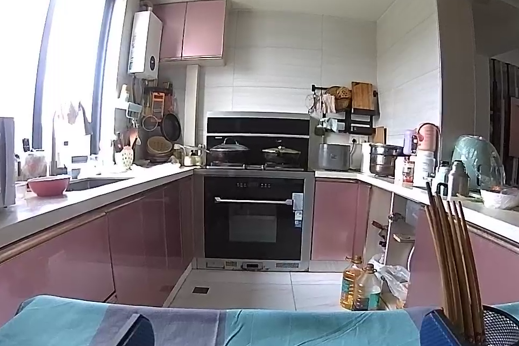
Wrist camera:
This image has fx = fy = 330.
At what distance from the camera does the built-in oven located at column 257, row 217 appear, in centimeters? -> approximately 250.4 cm
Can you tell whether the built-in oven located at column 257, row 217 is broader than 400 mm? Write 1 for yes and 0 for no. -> 1
